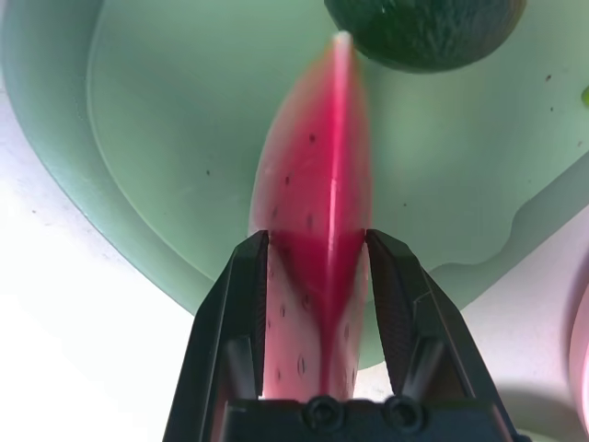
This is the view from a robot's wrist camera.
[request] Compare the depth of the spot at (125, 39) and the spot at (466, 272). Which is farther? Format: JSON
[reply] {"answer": "spot at (466, 272)"}
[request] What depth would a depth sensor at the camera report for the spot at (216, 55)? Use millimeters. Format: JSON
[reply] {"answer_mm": 137}
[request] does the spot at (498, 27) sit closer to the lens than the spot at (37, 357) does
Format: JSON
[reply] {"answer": true}
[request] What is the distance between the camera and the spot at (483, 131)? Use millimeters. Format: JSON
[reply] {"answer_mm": 150}
